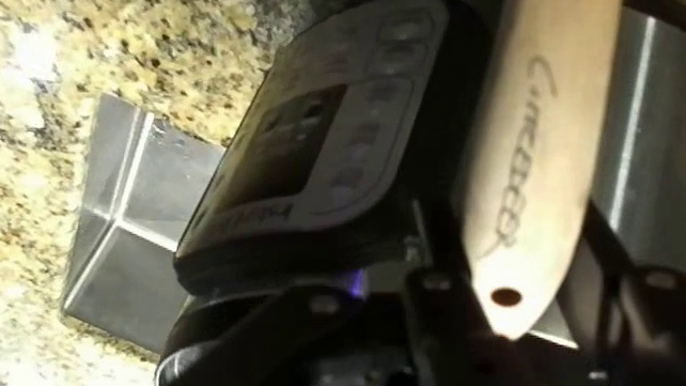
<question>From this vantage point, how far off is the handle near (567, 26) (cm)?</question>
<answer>14.3 centimetres</answer>
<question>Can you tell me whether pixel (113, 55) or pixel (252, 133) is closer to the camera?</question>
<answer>Pixel (252, 133)</answer>
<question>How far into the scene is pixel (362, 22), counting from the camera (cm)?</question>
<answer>28.4 centimetres</answer>
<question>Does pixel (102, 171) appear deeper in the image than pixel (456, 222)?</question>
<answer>Yes</answer>
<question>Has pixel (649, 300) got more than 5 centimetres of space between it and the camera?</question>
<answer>Yes</answer>
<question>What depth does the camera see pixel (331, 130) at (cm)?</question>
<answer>25.0 centimetres</answer>
